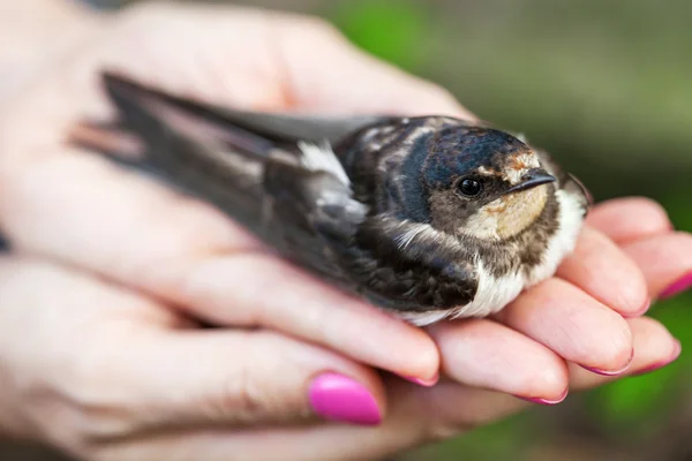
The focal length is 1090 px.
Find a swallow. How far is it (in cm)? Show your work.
Pixel: (361, 197)
Edge pixels: (80, 123), (573, 248)
Span in the image = sqrt((573 - 80)**2 + (248 - 123)**2) = 509 px
Actual span ~ 10.5 cm
Distance = focal length * actual span / span in the image = 1090 * 10.5 / 509 = 22.5 cm
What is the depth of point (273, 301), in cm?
23.2
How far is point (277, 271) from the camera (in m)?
0.241
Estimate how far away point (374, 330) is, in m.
0.216
